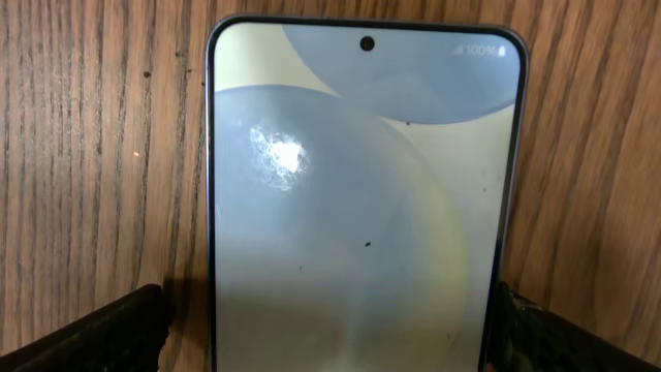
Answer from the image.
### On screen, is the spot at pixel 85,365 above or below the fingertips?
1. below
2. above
1

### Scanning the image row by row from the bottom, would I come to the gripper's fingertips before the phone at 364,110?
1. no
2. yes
2

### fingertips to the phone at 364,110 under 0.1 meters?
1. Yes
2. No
1

